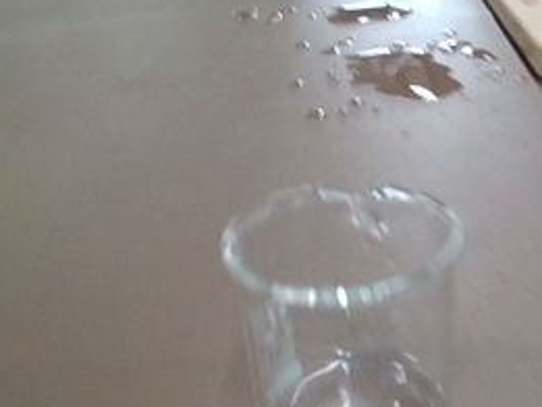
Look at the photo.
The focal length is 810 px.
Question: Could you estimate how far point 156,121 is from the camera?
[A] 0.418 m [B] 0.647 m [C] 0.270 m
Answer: A

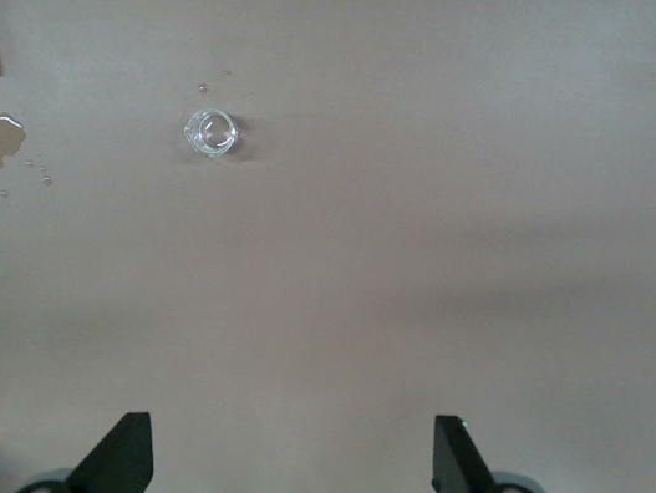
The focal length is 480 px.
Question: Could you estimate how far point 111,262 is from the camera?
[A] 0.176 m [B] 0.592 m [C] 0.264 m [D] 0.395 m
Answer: B

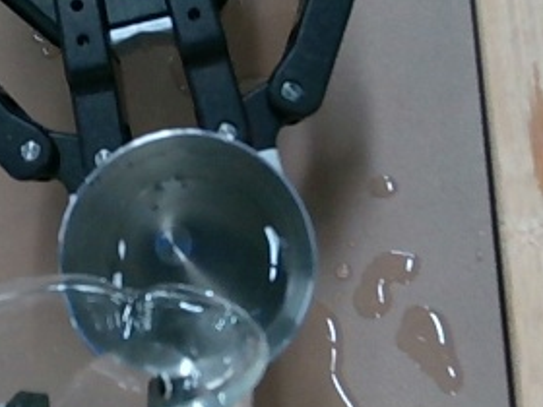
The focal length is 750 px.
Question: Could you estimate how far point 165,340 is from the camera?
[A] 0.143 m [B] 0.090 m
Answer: A

